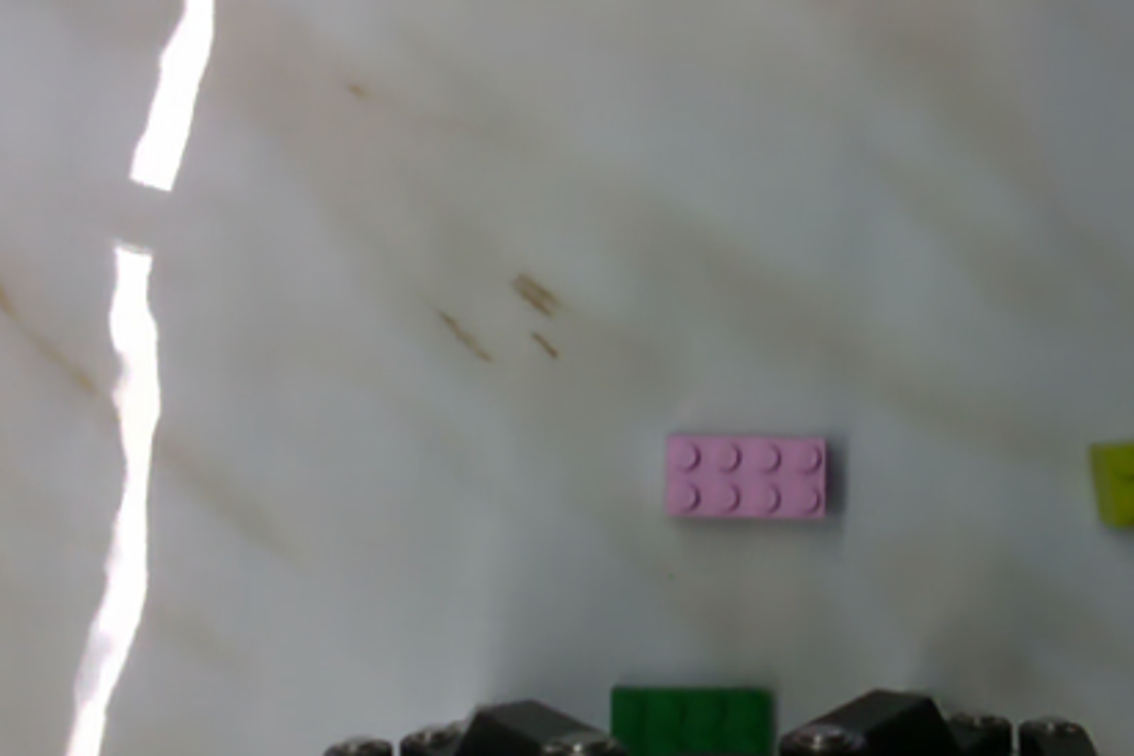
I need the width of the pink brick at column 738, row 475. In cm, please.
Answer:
1.6 cm
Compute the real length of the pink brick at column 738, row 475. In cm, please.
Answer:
3.2 cm
